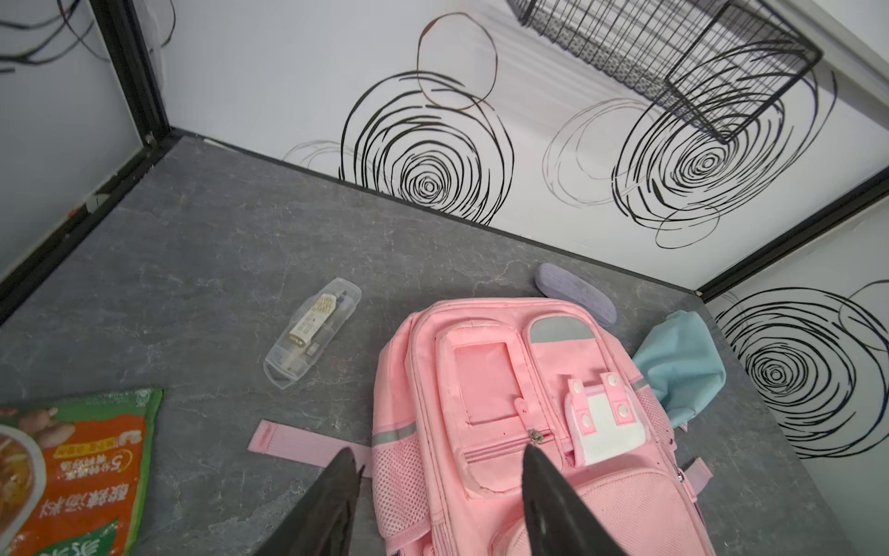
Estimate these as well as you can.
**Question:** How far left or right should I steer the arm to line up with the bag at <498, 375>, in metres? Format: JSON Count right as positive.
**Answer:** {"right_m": 0.068}

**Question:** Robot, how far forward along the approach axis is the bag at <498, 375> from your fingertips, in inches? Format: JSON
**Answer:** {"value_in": 8.2}

